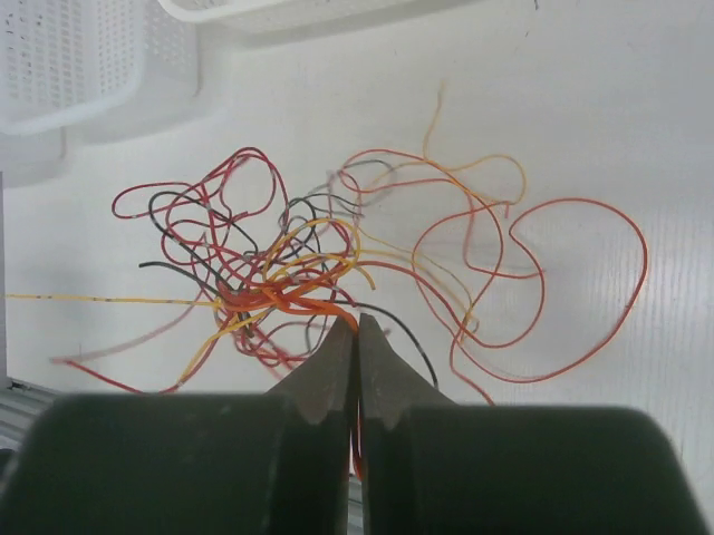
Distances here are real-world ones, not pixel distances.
Operator: Judging from the image, how far is the spot at (411,400) from the spot at (686,287)? Roughly is fine.
Robot: 0.32 metres
Operator: Measure the spot at (195,185) to the spot at (278,348), straight line. Roughly is fine.
Robot: 0.22 metres
Operator: How big is the depth gap between the spot at (221,347) and the spot at (411,400)? Roughly is fine.
Robot: 0.43 metres
Operator: Farther one, the spot at (503,203) or the spot at (686,287)?
Robot: the spot at (503,203)
Operator: Give the depth of the spot at (195,185) relative to the camera. Roughly is fine.
Robot: 0.52 metres
Operator: Compute the depth of the spot at (212,246) in camera coordinates. Roughly is fine.
Robot: 0.50 metres
Operator: How far is the spot at (221,347) from the spot at (212,246)? Roughly is fine.
Robot: 0.12 metres
